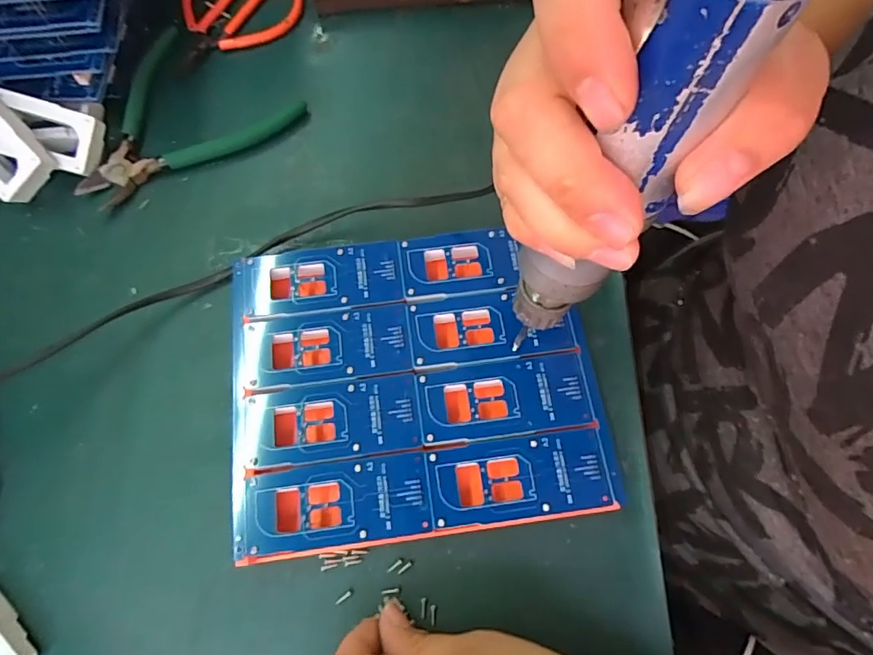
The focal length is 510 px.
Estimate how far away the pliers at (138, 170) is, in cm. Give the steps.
Opposite edges: (172, 26), (75, 195)
Physical size parallel to the image plane ≈ 13.4 cm
Size in pixels = √((172 - 75)² + (195 - 26)²) = 195 px
Depth = focal length · physical size / size in pixels = 510 · 13.4 / 195 = 35.0 cm
